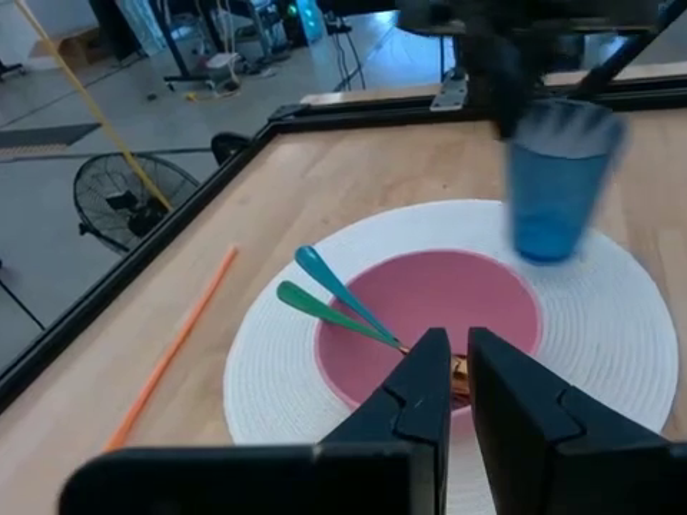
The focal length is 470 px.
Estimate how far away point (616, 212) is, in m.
0.476
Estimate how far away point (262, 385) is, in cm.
37.6
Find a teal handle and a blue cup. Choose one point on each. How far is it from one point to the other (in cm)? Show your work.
Teal handle: pixel (309, 259), depth ~ 33.6 cm
Blue cup: pixel (570, 135), depth ~ 34.4 cm
Gap in the image plane ~ 21.3 cm
Depth gap = 34.4 - 33.6 = 0.8 cm
Distance = sqrt(gap in the image plane**2 + depth gap**2) = sqrt(21.3**2 + 0.8**2) = 21.3 cm
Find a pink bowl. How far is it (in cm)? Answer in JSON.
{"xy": [452, 291], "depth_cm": 35.7}
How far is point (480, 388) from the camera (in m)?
0.092
